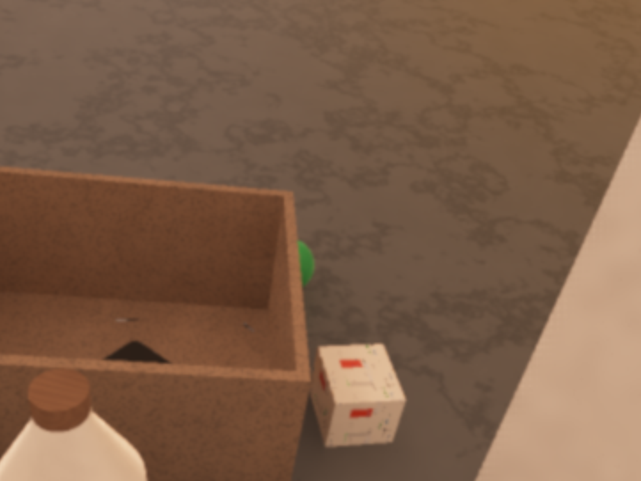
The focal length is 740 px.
- depth at the surface at (4, 323): 32.7 inches.
- depth reading for the box near (356, 394): 28.9 inches.
- distance the surface at (47, 75) to the box near (356, 394): 38.5 inches.
- range the surface at (237, 338) to the surface at (116, 258): 6.7 inches.
- dist the surface at (79, 162) to the surface at (194, 362): 19.0 inches.
